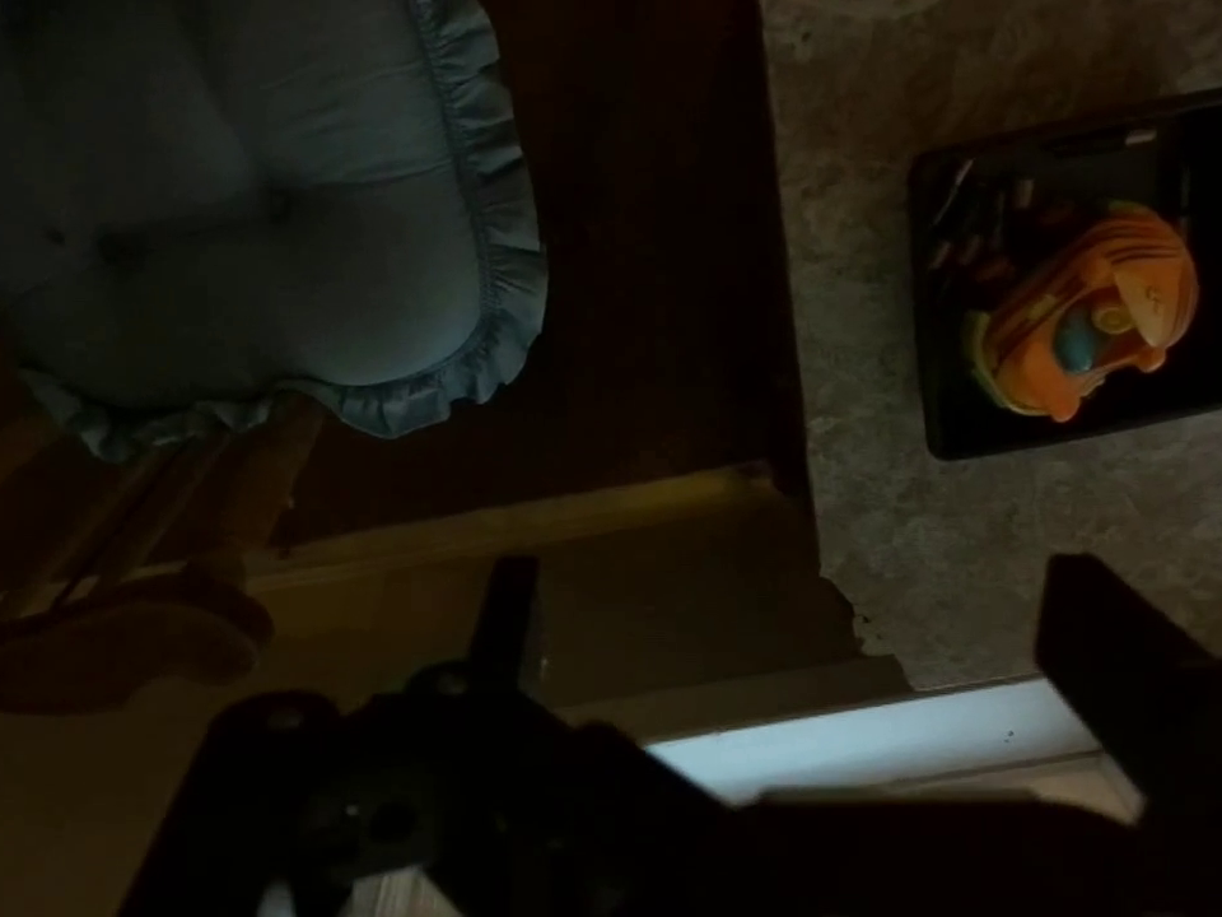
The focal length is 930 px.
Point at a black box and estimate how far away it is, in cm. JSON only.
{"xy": [1220, 371], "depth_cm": 52.6}
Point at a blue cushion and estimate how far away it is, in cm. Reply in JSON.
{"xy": [271, 205], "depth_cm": 63.1}
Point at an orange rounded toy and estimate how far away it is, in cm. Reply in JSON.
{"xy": [1092, 306], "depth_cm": 48.1}
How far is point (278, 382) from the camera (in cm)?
64.8
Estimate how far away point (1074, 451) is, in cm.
58.2
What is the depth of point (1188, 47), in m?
0.482
